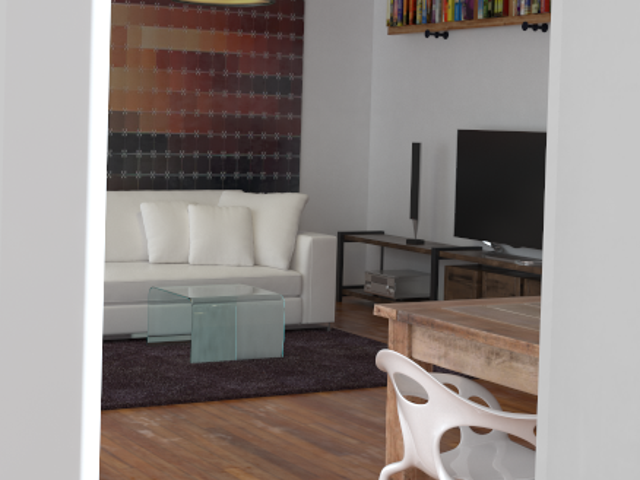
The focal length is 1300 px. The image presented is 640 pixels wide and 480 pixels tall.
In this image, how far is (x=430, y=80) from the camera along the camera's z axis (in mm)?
9025

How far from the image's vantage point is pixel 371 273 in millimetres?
9029

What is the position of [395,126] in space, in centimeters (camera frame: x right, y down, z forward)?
(54, -83, 940)

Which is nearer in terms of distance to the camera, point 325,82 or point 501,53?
point 501,53

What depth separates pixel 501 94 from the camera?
330 inches

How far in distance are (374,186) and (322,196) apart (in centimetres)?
42

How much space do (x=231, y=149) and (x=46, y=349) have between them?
786 centimetres

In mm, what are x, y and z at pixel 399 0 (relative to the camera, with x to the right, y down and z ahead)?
(555, -1673, 9009)

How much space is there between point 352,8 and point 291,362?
3.55 m

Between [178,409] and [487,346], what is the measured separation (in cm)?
243

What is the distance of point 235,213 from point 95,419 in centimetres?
661

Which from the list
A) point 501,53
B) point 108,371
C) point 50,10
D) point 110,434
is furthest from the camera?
point 501,53

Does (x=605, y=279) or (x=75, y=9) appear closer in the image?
(x=605, y=279)

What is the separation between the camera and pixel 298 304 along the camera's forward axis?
7818mm

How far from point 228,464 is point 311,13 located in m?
5.09

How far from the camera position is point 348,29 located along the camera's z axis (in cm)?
950

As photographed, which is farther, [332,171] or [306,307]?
[332,171]

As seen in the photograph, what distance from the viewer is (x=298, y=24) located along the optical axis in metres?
9.27

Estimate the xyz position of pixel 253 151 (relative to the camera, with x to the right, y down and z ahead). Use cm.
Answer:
(-47, -63, 918)

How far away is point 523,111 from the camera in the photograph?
8198mm

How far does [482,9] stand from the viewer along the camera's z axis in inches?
324

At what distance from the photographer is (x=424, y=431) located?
132 inches

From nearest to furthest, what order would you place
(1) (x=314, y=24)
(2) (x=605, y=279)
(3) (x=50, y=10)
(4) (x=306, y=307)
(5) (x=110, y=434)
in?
(2) (x=605, y=279) < (3) (x=50, y=10) < (5) (x=110, y=434) < (4) (x=306, y=307) < (1) (x=314, y=24)
